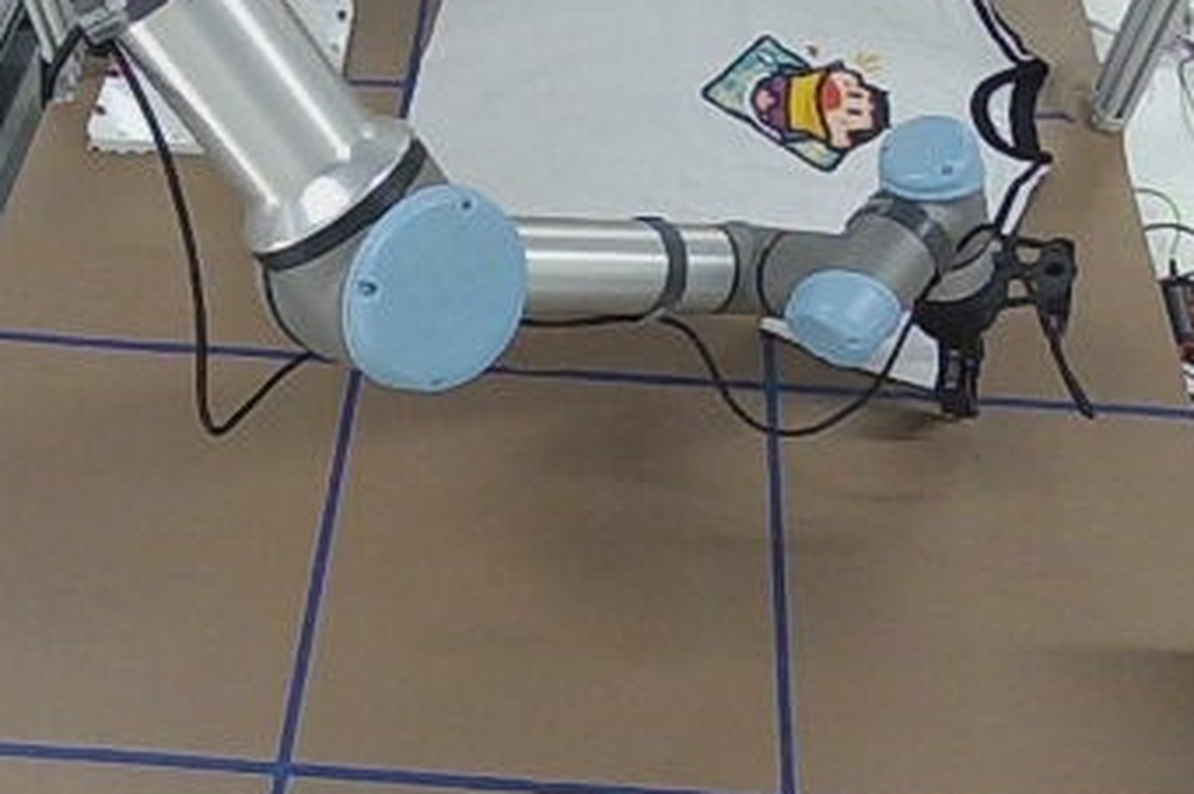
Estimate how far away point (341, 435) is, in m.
1.206
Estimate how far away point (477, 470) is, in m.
1.179
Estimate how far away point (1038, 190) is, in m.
1.380
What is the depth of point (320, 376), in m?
1.242
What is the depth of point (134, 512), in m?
1.155
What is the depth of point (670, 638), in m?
1.086
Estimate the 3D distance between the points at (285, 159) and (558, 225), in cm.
31.0
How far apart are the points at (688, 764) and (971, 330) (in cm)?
43.2
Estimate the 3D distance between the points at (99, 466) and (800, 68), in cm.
89.2
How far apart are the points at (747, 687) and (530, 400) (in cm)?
33.7
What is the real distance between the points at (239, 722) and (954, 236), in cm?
67.6
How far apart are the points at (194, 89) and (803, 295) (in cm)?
48.4
